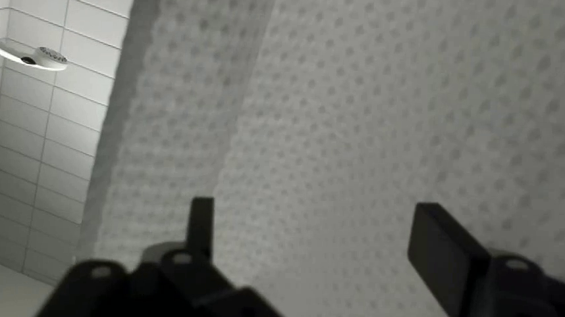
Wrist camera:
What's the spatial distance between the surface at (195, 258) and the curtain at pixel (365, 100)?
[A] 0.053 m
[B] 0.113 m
B

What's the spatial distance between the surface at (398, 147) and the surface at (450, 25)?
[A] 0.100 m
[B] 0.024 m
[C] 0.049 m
C

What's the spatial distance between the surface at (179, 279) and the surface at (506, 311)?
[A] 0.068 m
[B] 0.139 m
A

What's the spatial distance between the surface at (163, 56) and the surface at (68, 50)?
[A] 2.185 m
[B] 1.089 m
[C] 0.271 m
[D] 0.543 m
B

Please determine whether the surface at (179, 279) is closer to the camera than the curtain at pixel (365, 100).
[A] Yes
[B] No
A

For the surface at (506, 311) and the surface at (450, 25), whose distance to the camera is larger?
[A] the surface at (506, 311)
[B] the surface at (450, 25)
B

